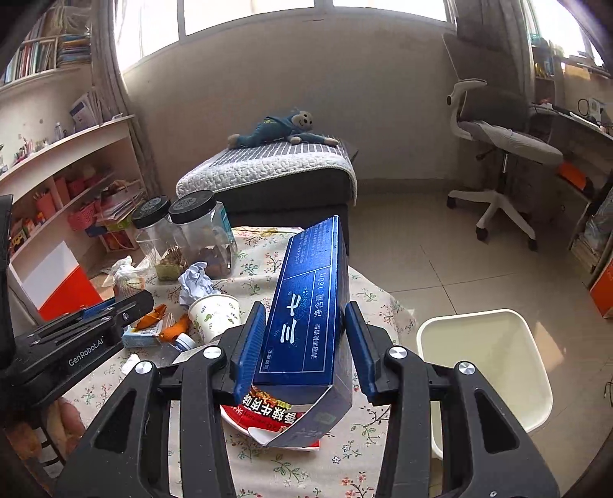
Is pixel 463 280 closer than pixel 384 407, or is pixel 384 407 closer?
pixel 384 407

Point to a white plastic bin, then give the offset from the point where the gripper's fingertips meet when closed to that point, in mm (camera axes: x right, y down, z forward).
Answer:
(487, 368), offset (359, 199, 196)

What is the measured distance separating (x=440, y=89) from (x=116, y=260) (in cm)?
203.0

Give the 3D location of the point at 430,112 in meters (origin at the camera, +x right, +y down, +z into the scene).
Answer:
(0.667, -0.746, 0.987)

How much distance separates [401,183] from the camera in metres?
1.243

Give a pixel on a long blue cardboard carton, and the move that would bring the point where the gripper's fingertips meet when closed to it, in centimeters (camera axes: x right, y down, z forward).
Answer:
(307, 314), offset (-0.1, -0.5, -1.6)

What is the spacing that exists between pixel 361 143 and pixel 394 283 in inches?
30.97

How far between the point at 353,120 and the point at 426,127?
0.412 meters

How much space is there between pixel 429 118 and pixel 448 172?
1.164 feet

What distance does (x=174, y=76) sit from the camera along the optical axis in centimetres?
87.2

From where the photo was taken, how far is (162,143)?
1.103 metres

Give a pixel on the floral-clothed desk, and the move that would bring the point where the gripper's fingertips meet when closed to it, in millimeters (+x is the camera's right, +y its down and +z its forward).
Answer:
(264,261), offset (-83, -16, 333)

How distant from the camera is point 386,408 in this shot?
220 millimetres

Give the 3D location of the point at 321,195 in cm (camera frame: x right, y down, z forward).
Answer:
(4.1, -15.4, 64.9)

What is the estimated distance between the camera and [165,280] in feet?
1.469

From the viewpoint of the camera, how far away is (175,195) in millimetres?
1305

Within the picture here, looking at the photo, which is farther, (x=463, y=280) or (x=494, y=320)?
(x=463, y=280)

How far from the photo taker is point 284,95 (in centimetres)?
99.4

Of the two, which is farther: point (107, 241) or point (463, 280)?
point (107, 241)

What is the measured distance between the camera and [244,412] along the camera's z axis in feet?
0.653
